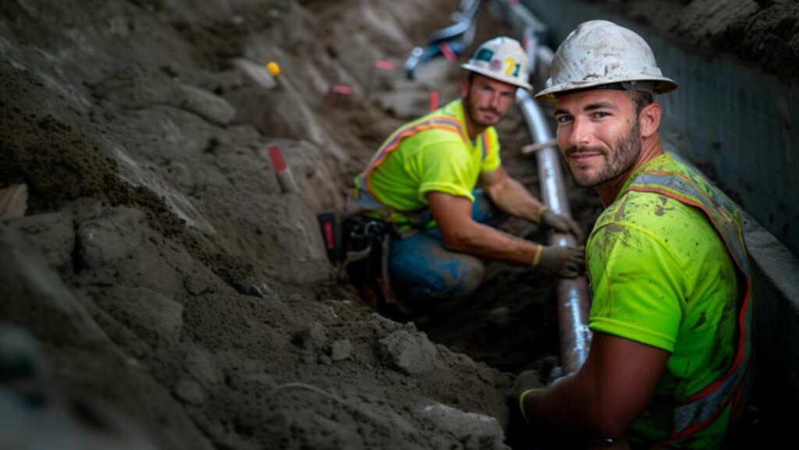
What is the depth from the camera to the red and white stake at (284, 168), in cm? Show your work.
Edges: (271, 145), (291, 193)
Physical span across the line of sight: about 33.2 cm
Span in the image = sqrt((291 - 271)^2 + (193 - 145)^2) = 52 px
Focal length: about 720 px
Depth = focal length * physical span / span in the image = 720 * 33.2 / 52 = 459.7 cm
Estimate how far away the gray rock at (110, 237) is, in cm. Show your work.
Edges: (75, 234), (143, 234)
Physical span across the line of sight: about 25.6 cm
Span in the image = 143 - 75 = 68 px
Depth = focal length * physical span / span in the image = 720 * 25.6 / 68 = 271.1 cm
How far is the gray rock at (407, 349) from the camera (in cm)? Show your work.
Edges: (379, 352), (437, 352)
Physical span across the line of sight: about 23.0 cm
Span in the image = 437 - 379 = 58 px
Depth = focal length * physical span / span in the image = 720 * 23.0 / 58 = 285.5 cm
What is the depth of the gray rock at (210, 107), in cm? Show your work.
Edges: (178, 88), (236, 116)
Physical span across the line of sight: about 45.5 cm
Span in the image = sqrt((236 - 178)^2 + (116 - 88)^2) = 64 px
Depth = focal length * physical span / span in the image = 720 * 45.5 / 64 = 511.9 cm
